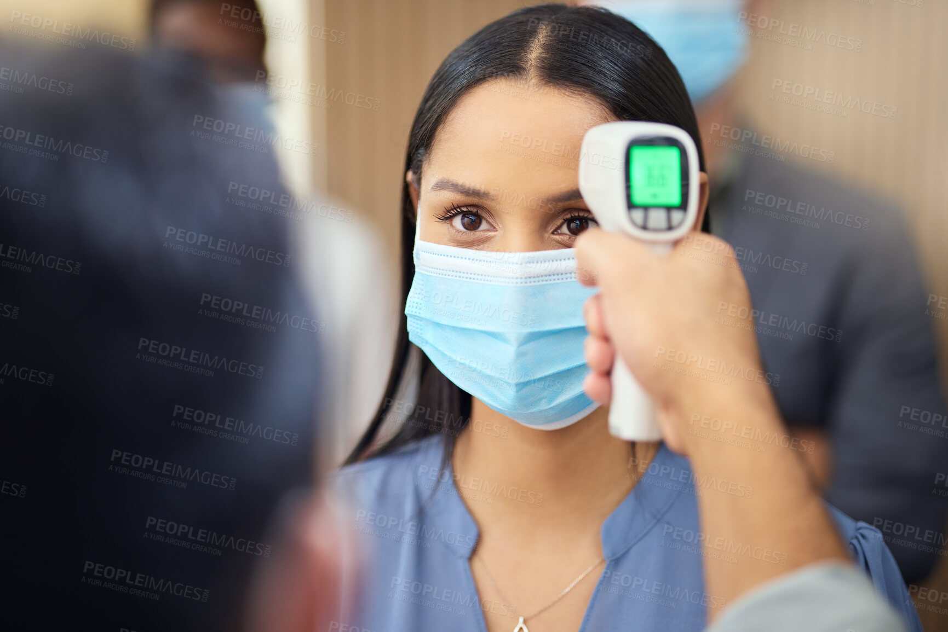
Input: Before I do anything, I need to know how wide the blue surgical mask located at (504, 328) is. Give it in meters. Number only.
Output: 0.15
Input: The infrared thermometer located at (644, 212) less wide than 0.03 metres?
Output: Nope
Input: What is the distance between the camera and the blue surgical mask located at (504, 328) in meters? Number only.
Output: 0.67
